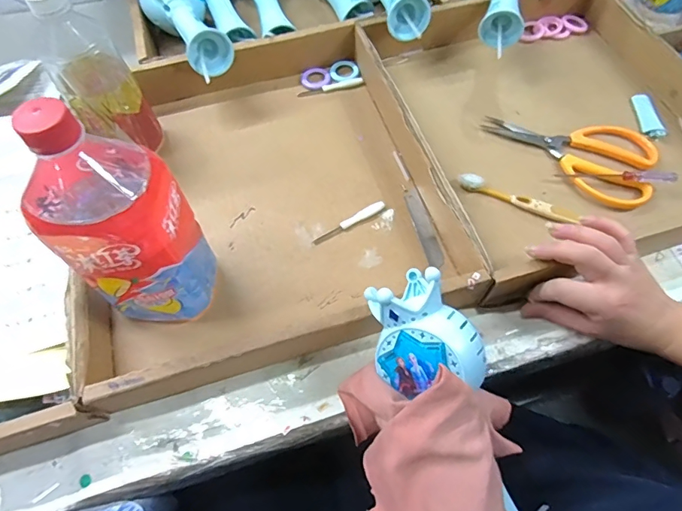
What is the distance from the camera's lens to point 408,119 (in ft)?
1.567

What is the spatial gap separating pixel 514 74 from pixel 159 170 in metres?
0.466

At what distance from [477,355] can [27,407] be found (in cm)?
36.1

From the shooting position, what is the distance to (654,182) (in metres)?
0.468

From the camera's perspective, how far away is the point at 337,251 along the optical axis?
0.454 meters

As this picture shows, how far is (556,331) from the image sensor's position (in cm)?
41.6

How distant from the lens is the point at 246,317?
420mm

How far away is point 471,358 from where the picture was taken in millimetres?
310

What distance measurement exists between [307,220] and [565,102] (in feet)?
1.161

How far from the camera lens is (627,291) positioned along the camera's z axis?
0.368m

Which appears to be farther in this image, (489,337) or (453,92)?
(453,92)

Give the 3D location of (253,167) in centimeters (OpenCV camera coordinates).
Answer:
(-9.9, -10.0, 50.5)

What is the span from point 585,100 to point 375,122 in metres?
0.259

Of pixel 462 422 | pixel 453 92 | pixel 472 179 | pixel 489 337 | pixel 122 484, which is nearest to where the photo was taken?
pixel 462 422

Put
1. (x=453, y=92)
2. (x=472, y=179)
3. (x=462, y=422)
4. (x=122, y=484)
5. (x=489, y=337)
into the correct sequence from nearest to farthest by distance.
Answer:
(x=462, y=422)
(x=122, y=484)
(x=489, y=337)
(x=472, y=179)
(x=453, y=92)

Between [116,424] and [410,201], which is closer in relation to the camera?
[116,424]

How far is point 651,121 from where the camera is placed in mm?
526

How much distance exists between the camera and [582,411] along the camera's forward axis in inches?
41.89

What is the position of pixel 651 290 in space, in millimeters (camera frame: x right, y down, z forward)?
(265, 30, 381)

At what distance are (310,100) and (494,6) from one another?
24.2 cm

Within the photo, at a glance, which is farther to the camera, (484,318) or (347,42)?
(347,42)

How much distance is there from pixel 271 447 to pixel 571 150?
44.5 cm

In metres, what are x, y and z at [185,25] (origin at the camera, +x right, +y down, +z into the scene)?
(-0.182, -0.269, 0.524)
